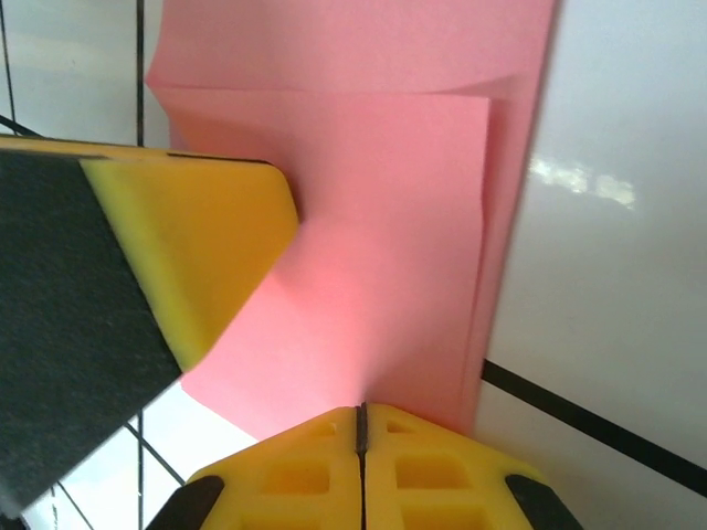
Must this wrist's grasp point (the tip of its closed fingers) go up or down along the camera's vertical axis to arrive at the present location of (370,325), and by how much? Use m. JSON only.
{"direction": "up", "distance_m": 0.023}

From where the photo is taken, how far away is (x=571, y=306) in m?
0.066

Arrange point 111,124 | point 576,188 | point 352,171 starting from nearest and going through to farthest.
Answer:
point 576,188
point 352,171
point 111,124

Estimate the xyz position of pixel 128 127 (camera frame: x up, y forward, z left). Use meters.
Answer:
(0.043, 0.130, 0.068)

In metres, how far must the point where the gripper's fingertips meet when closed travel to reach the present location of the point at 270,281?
0.041

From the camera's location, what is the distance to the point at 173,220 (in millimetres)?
66

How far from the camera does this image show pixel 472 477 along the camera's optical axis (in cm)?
6.4

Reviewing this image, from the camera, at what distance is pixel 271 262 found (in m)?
0.086

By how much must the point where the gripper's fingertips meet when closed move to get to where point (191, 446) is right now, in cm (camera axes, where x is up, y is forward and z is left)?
(-2.6, 5.5, 5.7)

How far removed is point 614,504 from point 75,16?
186mm

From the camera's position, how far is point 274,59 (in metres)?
0.091

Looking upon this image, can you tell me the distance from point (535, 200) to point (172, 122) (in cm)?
9.6

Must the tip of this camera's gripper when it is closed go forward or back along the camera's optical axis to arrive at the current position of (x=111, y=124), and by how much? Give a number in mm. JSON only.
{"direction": "forward", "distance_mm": 43}

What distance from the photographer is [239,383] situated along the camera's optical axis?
123mm

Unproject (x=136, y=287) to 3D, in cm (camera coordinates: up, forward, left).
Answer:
(-0.3, 6.4, 3.2)

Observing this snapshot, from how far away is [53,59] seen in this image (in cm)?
15.0

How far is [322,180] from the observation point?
0.297ft

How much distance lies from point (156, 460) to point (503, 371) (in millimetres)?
149

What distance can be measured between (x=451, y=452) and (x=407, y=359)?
2.1 cm

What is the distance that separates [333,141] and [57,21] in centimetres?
12.3

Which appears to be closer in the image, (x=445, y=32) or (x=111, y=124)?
(x=445, y=32)

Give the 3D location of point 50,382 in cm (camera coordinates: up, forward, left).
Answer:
(-1.6, 6.3, 4.4)

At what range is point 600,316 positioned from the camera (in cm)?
6.4

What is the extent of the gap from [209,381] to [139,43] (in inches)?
3.87

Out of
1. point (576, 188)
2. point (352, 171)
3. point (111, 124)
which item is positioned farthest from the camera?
point (111, 124)

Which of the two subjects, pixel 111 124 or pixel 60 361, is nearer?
pixel 60 361

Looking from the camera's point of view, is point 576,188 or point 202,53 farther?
point 202,53
